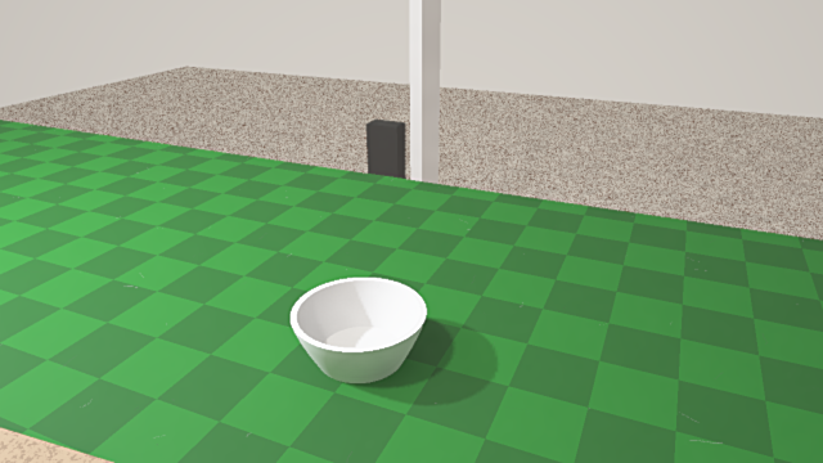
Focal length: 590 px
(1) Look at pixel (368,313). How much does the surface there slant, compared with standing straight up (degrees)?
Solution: 25
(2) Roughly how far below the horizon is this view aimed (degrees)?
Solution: 25
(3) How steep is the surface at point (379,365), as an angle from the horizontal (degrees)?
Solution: 66
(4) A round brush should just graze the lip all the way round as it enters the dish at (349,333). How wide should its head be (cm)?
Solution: 7.5
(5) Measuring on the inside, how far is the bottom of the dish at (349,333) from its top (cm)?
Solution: 2.9
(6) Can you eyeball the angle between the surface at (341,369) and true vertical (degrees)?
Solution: 24
